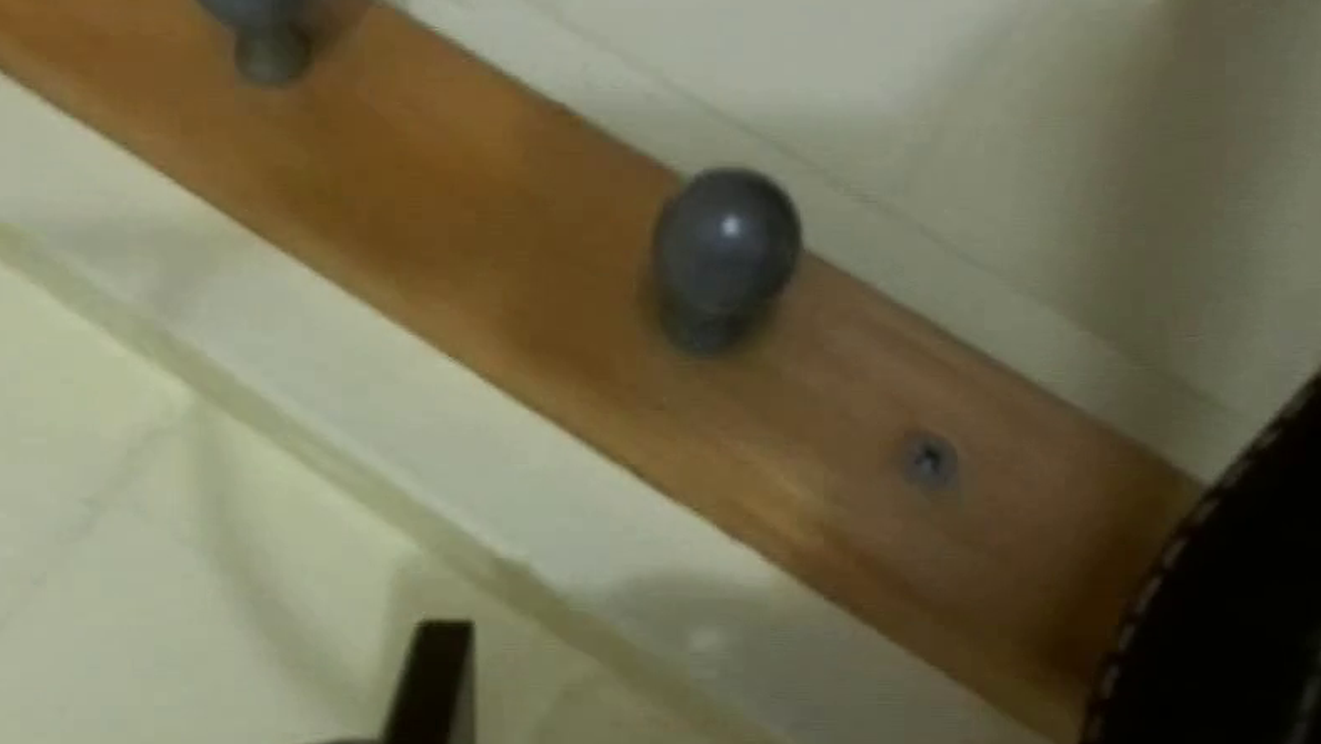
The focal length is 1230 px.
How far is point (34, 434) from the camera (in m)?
0.21
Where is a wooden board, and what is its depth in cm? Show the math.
Position in the image: (402, 168)
Edges: (425, 338), (567, 113)
Span in the image = sqrt((567 - 425)^2 + (338 - 113)^2) = 266 px
True span: about 4.3 cm
Distance from the camera = focal length * true span / span in the image = 1230 * 4.3 / 266 = 19.9 cm
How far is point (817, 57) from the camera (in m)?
0.25
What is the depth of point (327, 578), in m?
0.21
